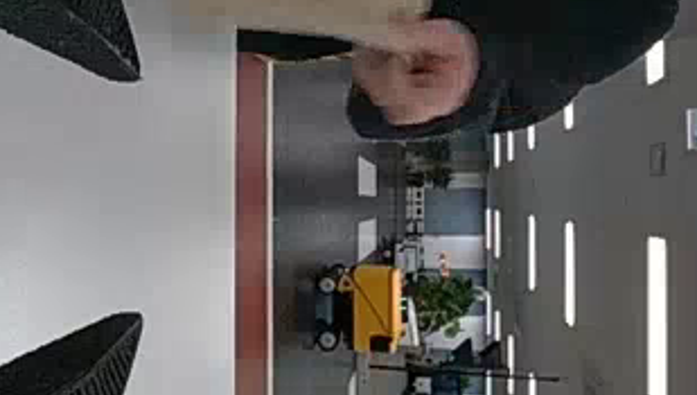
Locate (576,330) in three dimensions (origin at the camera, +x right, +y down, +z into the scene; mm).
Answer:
(2743, 1606, 5981)

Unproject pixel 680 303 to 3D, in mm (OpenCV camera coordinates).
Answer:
(2310, 740, 3470)

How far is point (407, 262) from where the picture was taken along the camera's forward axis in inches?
389.55

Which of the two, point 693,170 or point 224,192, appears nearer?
point 224,192

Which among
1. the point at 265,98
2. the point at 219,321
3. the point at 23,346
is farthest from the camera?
the point at 265,98

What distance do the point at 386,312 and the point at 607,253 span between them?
7.773 feet

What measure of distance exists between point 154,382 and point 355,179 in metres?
6.239

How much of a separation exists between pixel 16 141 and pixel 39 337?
0.410 feet

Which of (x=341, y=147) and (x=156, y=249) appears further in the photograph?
(x=341, y=147)

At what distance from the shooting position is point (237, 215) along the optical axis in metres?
2.698

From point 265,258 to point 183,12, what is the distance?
107.79 inches

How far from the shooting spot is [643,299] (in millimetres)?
4073

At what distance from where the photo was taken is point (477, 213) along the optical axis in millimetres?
9917

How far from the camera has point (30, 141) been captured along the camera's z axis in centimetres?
29.7

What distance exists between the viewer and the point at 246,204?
9.274ft

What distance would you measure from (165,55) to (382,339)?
4107mm

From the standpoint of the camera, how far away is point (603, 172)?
506.8 centimetres

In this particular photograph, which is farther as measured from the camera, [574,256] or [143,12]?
[574,256]

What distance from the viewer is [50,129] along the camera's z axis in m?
0.313

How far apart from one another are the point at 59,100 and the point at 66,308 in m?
0.141

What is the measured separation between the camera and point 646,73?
3.930 metres

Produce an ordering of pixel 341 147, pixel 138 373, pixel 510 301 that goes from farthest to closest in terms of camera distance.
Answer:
pixel 510 301 > pixel 341 147 > pixel 138 373

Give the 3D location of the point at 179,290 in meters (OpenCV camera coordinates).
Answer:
(-0.163, 0.089, 0.467)
